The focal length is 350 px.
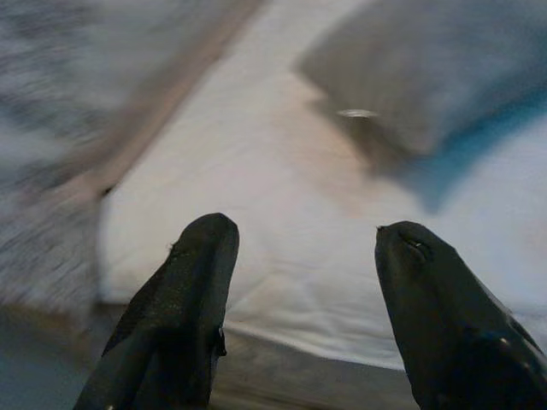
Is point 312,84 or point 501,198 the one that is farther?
point 312,84

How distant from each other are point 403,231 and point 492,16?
0.296m

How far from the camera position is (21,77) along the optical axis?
47.9 centimetres

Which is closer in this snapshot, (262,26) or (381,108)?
(381,108)

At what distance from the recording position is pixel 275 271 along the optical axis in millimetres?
358

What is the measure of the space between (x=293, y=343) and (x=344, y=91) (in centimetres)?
26.5

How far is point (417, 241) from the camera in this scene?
84 mm

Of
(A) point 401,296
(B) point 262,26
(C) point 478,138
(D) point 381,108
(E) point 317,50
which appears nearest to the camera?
(A) point 401,296

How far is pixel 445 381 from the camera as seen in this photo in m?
0.066

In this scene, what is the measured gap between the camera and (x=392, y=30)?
1.043 ft

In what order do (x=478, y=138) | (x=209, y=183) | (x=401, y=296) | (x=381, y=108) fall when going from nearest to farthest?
(x=401, y=296)
(x=381, y=108)
(x=478, y=138)
(x=209, y=183)

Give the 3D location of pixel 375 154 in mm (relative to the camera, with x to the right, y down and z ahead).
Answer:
(112, -57, 396)

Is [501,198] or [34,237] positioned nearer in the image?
[501,198]

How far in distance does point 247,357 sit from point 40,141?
0.405 m

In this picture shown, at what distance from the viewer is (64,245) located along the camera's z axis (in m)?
0.413

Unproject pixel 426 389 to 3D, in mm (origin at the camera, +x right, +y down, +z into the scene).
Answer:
(31, 38, 72)

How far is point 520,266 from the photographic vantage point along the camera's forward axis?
28.5 cm

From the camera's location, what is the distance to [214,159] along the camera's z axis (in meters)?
0.505

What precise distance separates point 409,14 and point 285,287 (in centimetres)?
28.3

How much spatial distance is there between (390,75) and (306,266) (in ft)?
0.634

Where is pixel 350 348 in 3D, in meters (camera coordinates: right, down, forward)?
(0.071, 0.138, 0.333)

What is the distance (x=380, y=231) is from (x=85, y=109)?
56.7 centimetres

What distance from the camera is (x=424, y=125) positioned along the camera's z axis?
278 mm
